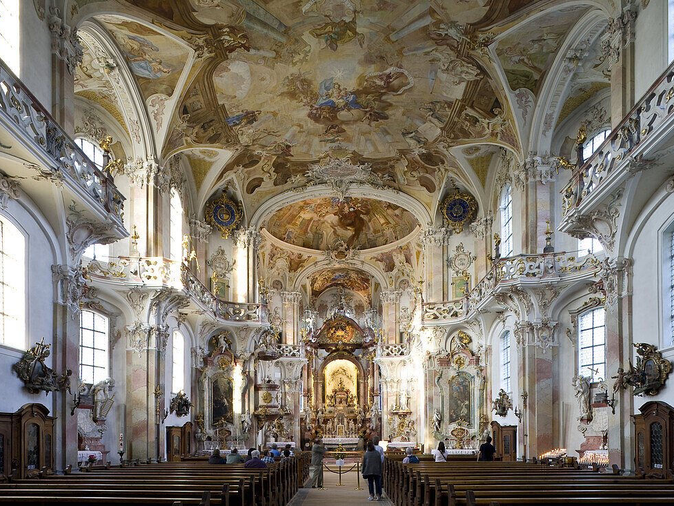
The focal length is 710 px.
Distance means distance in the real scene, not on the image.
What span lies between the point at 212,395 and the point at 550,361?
16.0 m

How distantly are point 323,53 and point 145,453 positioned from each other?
14.9 metres

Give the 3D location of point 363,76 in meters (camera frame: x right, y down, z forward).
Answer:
(0.96, -6.44, 25.89)

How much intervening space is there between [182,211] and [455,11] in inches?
578

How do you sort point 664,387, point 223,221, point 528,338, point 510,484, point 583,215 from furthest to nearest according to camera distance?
point 223,221
point 528,338
point 583,215
point 664,387
point 510,484

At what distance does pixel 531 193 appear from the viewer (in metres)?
24.7

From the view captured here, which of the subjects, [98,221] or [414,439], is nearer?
[98,221]

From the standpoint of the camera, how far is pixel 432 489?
1153 cm

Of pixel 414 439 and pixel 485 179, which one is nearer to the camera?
pixel 485 179

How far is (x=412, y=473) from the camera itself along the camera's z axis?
47.7ft

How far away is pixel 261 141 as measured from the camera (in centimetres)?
3043

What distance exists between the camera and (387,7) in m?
21.7

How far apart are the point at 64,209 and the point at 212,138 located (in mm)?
12481

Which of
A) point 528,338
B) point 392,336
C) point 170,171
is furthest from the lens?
point 392,336

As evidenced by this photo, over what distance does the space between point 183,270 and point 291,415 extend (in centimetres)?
1991

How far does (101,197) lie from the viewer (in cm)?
1747

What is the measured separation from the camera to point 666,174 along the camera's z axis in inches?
585

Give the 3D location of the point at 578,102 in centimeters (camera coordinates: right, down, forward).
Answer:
(809, -504, 2386)

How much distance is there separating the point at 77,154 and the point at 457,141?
1644 cm

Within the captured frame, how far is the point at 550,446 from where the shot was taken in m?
23.0

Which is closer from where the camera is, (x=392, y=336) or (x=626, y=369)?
(x=626, y=369)

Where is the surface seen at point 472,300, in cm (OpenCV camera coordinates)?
(591, 208, 3107)

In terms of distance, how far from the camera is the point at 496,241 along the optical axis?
2723cm
